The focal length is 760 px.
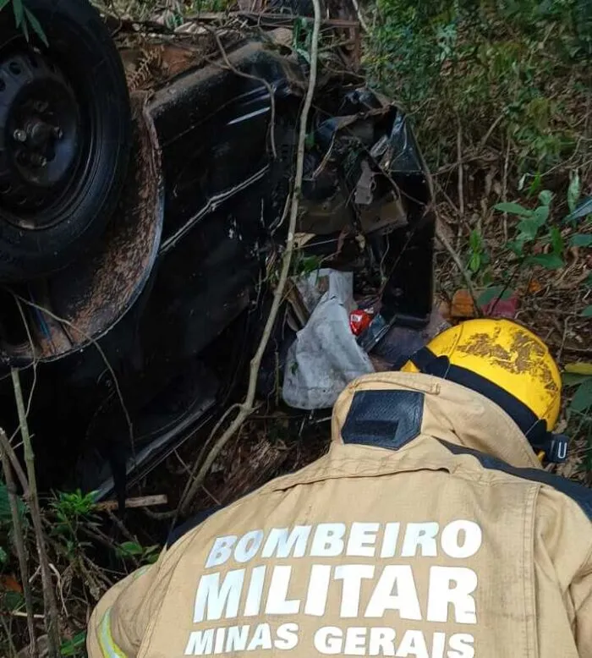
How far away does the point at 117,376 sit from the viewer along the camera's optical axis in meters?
2.13

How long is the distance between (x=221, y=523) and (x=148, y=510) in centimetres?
121

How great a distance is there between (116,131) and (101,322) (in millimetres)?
504

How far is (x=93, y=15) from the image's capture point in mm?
1834

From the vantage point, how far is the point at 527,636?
1.14 metres

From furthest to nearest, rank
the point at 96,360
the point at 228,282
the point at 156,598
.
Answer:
the point at 228,282 → the point at 96,360 → the point at 156,598

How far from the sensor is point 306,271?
277cm

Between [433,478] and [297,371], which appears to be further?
[297,371]

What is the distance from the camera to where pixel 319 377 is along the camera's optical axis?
9.80ft

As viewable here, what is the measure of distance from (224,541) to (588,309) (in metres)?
1.34

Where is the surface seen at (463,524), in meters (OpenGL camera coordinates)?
(0.28, -0.33, -1.28)

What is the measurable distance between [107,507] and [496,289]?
151 cm

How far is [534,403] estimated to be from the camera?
190 cm

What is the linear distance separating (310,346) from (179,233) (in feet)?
3.16

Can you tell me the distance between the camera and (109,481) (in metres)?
2.47

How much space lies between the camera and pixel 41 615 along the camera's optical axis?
2262 mm

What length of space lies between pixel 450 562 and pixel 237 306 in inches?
55.8

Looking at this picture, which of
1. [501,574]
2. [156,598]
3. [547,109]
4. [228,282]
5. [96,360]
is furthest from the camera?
[547,109]

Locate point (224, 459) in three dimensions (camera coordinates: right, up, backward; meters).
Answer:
(-0.29, -0.54, -3.14)

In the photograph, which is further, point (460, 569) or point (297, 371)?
point (297, 371)

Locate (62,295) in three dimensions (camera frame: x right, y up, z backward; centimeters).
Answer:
(-64, 9, -210)

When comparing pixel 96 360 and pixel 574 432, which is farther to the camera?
pixel 574 432

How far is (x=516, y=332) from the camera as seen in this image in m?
2.06
